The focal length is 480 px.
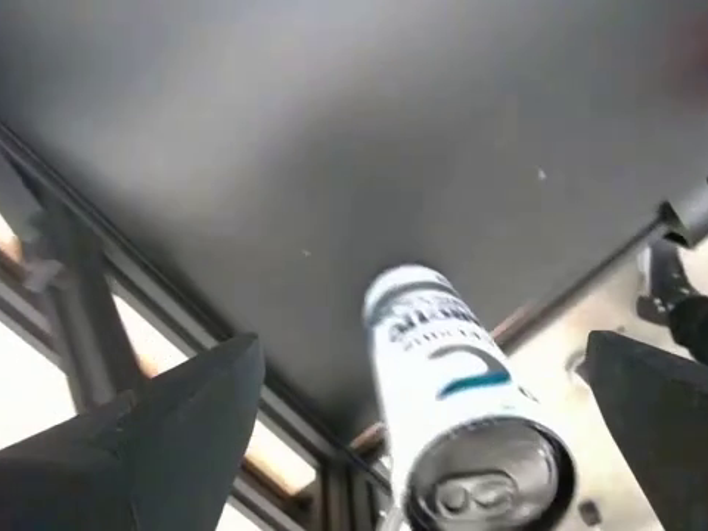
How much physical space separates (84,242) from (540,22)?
0.251m

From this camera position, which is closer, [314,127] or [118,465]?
[118,465]

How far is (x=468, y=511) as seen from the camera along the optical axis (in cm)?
15.4

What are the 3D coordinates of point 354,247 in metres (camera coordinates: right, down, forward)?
(0.001, -0.011, 0.288)

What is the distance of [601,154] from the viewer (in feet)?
0.892

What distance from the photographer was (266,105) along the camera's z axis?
0.260 m

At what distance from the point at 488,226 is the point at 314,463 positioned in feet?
0.614

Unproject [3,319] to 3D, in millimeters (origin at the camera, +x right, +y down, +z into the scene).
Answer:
(-195, 30, 275)

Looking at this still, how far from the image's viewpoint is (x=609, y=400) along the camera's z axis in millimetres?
92

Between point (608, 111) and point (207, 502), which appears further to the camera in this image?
point (608, 111)

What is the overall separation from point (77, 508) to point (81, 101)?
0.836 feet

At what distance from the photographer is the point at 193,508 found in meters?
0.081

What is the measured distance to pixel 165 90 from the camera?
0.256m

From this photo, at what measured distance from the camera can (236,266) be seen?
29.0 centimetres

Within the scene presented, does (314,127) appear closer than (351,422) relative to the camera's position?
Yes

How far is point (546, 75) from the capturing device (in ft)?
0.843

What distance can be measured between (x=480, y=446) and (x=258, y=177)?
0.621 feet
